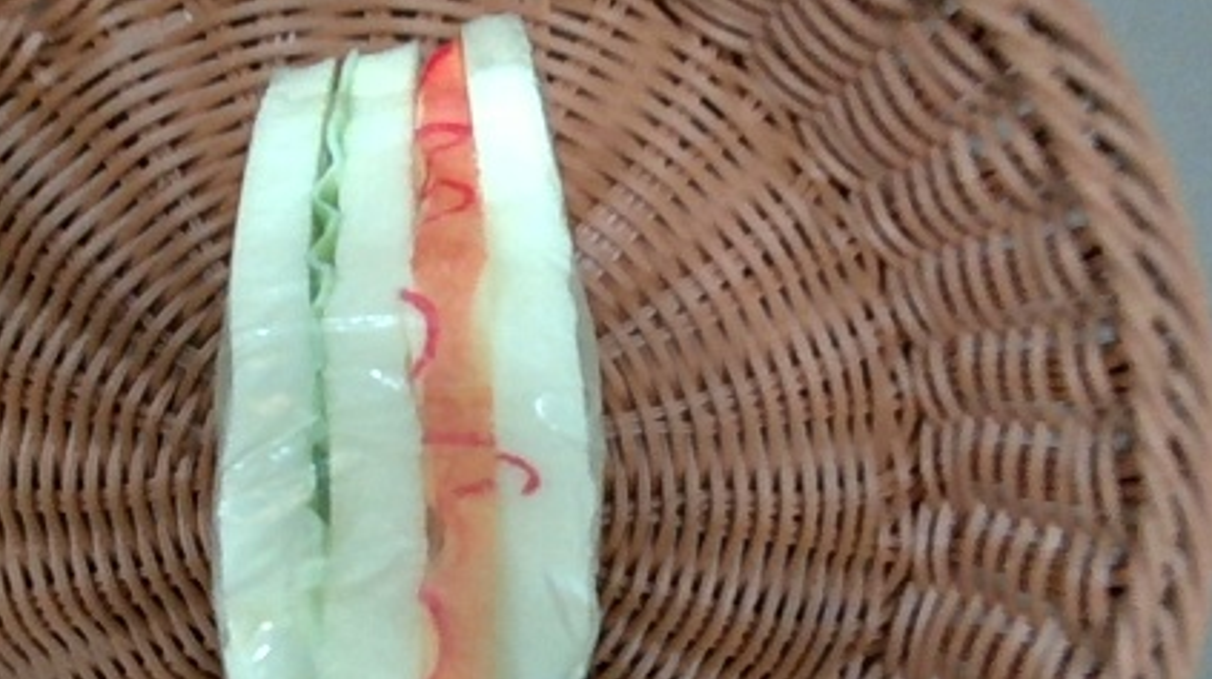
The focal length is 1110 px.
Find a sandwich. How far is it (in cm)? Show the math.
Location: (414, 517)
Edge pixels: (217, 517), (598, 530)
Size in pixels = sqrt((598 - 217)**2 + (530 - 517)**2) = 381 px
Physical size ~ 4.8 cm
Distance from the camera = focal length * physical size / size in pixels = 1110 * 4.8 / 381 = 14.0 cm
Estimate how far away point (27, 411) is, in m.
0.23
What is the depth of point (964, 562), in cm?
22.5
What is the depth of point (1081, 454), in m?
0.20
